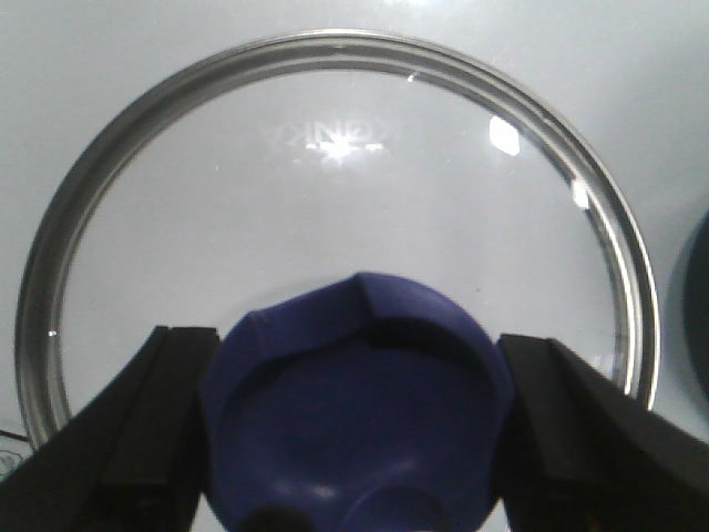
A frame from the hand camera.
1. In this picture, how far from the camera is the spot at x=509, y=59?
259 mm
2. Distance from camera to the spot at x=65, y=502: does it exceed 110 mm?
no
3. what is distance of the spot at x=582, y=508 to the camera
79 mm
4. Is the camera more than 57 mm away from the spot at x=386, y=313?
yes
